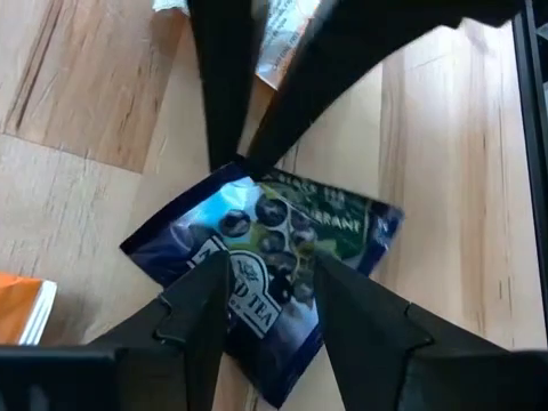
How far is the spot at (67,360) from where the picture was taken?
3.3 cm.
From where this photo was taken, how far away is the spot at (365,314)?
7.4 cm.
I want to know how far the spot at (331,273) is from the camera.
9.3 cm.
